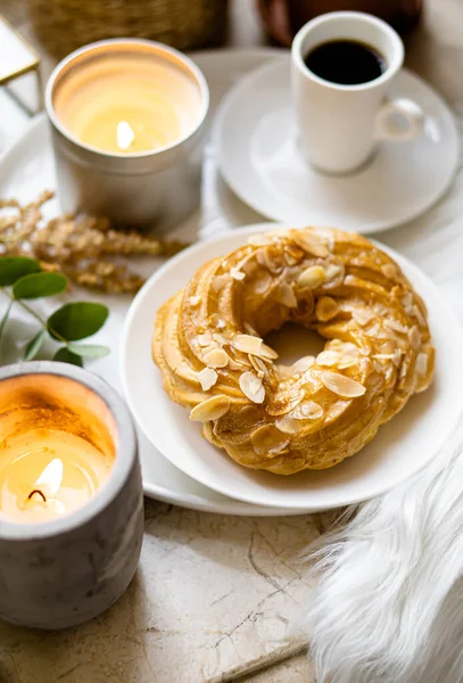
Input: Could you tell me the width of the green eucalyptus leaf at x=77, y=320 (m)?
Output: approximately 0.016 meters
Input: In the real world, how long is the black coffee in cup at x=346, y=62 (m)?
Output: approximately 0.039 meters
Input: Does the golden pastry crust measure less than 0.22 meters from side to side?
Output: yep
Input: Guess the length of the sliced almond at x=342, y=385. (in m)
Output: approximately 0.019 meters
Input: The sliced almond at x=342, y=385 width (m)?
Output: approximately 0.008 meters
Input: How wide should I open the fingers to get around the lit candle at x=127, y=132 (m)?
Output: approximately 0.073 meters
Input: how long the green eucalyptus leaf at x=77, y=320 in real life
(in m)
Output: approximately 0.028 meters
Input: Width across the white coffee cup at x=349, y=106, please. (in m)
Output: approximately 0.057 meters
